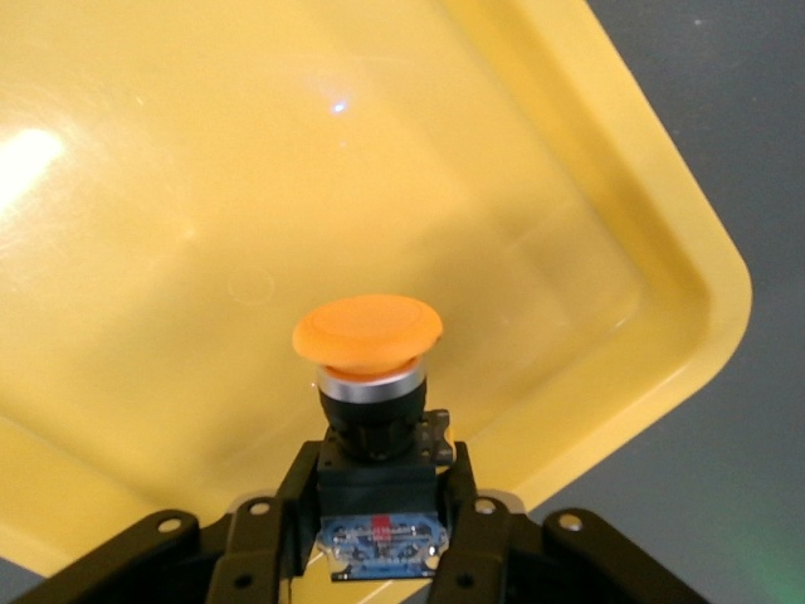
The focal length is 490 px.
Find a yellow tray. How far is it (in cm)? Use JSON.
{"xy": [222, 169], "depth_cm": 15.8}
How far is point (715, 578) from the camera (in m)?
0.272
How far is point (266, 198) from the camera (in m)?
0.163
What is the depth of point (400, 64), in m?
0.152
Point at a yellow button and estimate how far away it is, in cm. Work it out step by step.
Position in the image: (361, 336)
Edges: (295, 348), (440, 324)
Size in pixels = √((440 − 295)² + (348 − 324)²) = 147 px
Actual size ≈ 4.0 cm
Distance = focal length × actual size ÷ size in pixels = 490 × 4.0 ÷ 147 = 13.3 cm
